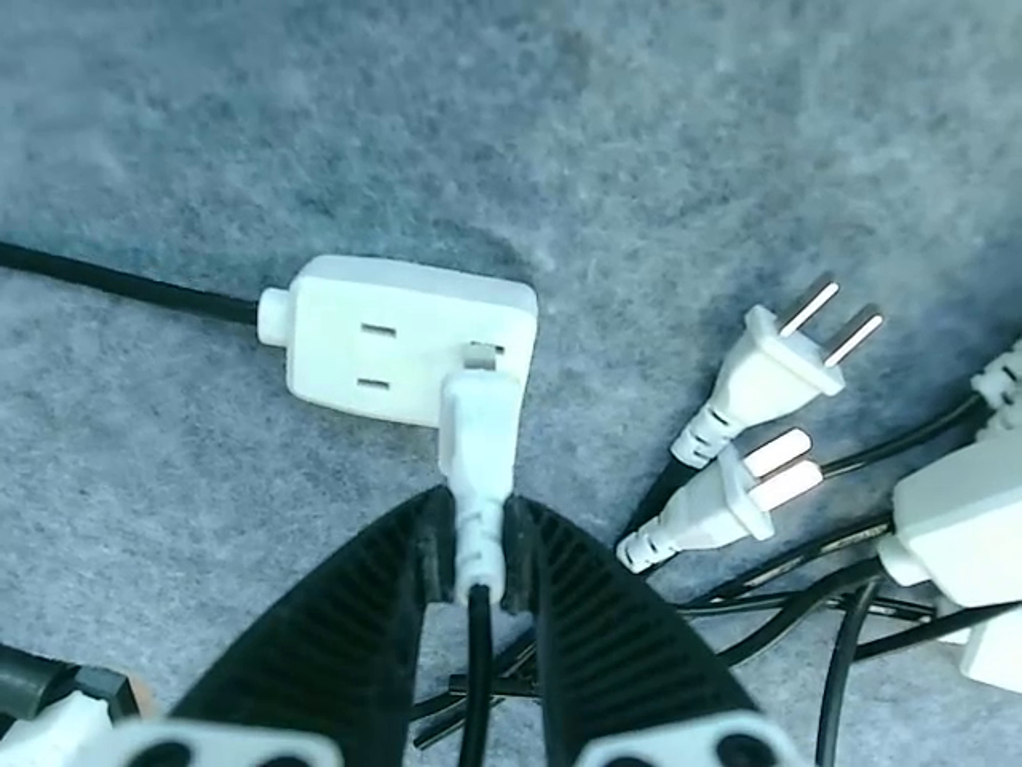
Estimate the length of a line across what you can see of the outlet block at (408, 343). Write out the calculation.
Actual size ~ 5.4 cm
Opposite edges: (257, 316), (529, 365)
Size in the image = sqrt((529 - 257)**2 + (365 - 316)**2) = 276 px
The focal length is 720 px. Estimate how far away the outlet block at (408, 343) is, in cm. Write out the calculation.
Distance = focal length * actual size / size in the image = 720 * 5.4 / 276 = 14.1 cm
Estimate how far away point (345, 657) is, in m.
0.089
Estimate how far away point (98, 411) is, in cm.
17.0
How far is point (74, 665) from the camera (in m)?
0.208
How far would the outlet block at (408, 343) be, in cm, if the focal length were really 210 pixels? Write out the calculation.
Distance = focal length * actual size / size in the image = 210 * 5.4 / 276 = 4.1 cm
